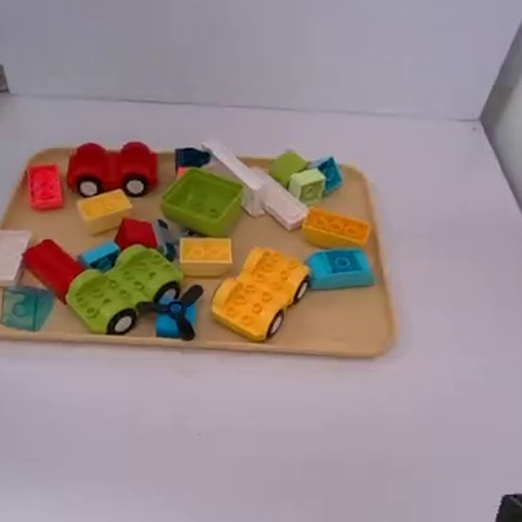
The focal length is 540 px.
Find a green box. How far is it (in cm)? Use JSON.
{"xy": [201, 200], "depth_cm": 54.0}
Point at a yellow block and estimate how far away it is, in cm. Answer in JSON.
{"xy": [328, 230], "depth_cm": 53.0}
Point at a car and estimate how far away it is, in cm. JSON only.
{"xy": [98, 170], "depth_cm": 55.7}
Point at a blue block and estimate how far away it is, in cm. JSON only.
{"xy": [335, 268], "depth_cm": 50.0}
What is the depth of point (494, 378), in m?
0.462
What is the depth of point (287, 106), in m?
0.706
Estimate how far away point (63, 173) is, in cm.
59.2
